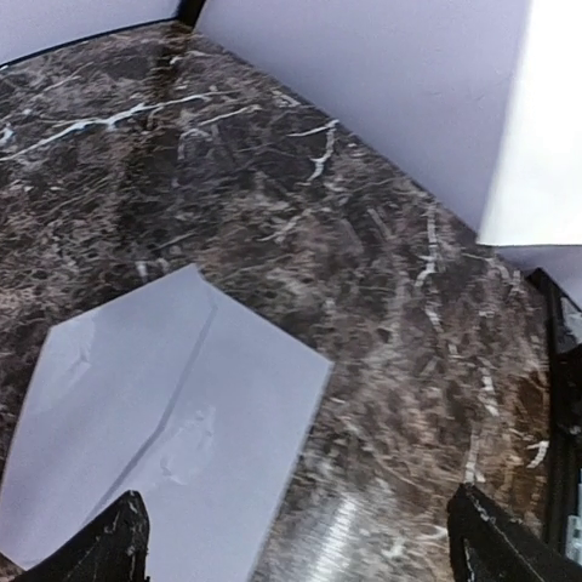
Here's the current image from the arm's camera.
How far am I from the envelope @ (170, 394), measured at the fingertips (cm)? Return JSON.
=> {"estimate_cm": 16.2}
